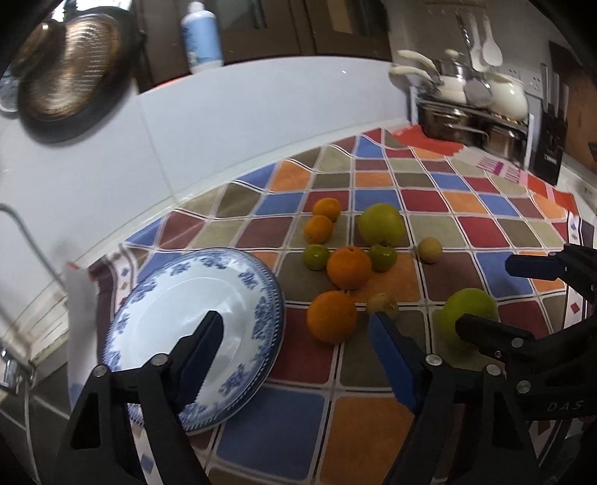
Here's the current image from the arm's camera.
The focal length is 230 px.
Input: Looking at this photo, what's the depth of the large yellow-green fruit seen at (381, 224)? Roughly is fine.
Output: 22 cm
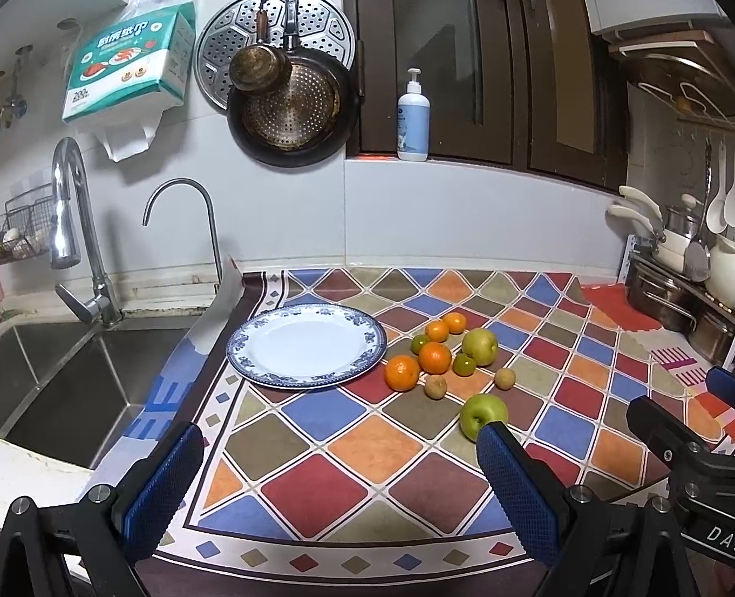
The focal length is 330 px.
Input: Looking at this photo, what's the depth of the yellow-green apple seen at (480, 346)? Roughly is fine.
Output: 40 cm
